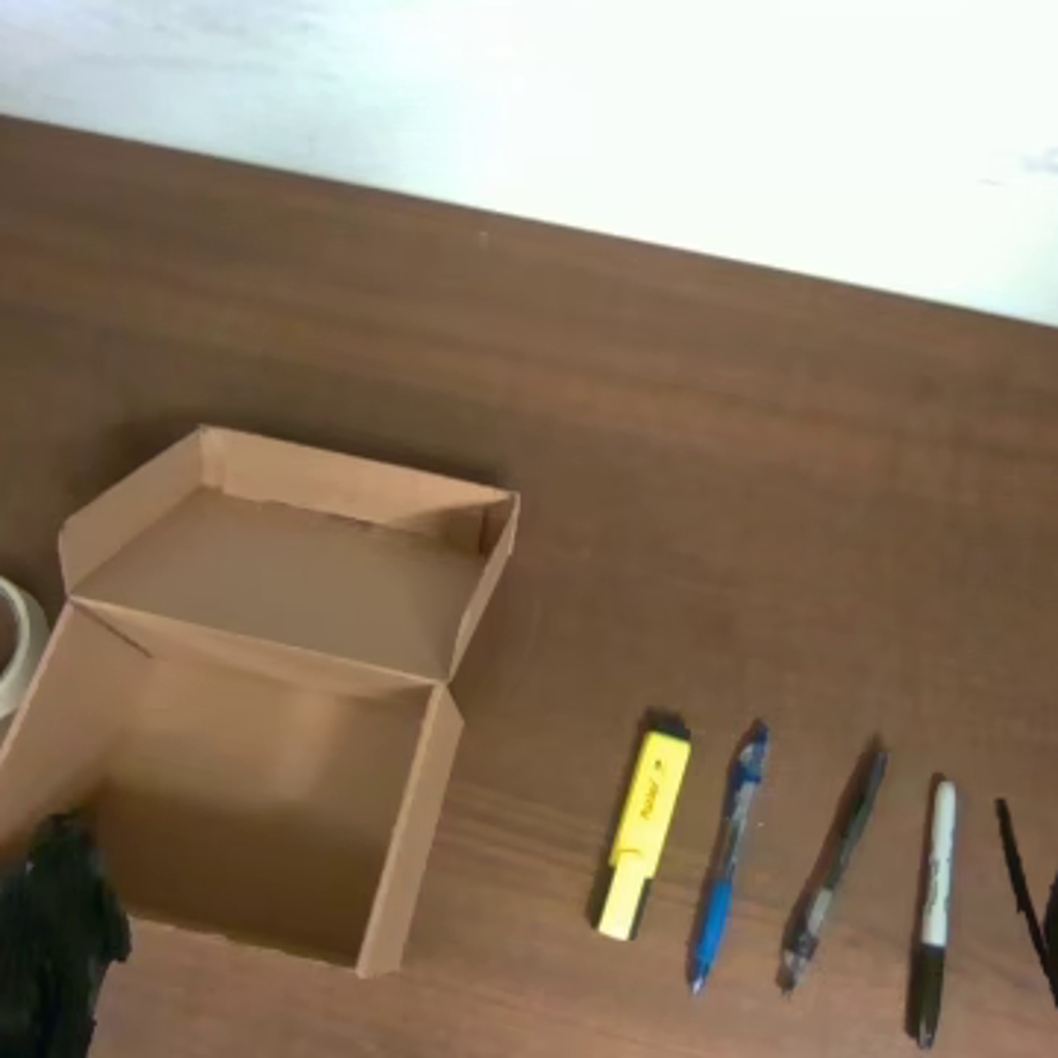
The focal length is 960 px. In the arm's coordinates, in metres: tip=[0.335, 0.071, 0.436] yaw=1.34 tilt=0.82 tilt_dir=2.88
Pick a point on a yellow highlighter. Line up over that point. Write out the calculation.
Yellow highlighter: pixel (665, 739)
Where the gripper would land: (554, 911)
Error right in the image ~ 0.060 m
Error up in the image ~ 0.090 m
Image right, in the arm's axes = (cos(yaw), sin(yaw)) = (cos(1.34), sin(1.34)) = (0.229, 0.973)
Image up, in the arm's axes = (-sin(yaw), cos(yaw)) = (-0.973, 0.229)
Move = error right * image right + error up * image up = 0.060 * (0.229, 0.973) + 0.090 * (-0.973, 0.229) = (-0.074, 0.079) m
Goal = tip + move = (0.335, 0.071) + (-0.074, 0.079) = (0.261, 0.150) m
Length of the move = sqrt((-0.074)**2 + 0.079**2) = 0.108 m
Lined up to begin with (within 0.02 m)? 0.108 >= 0.02, so no
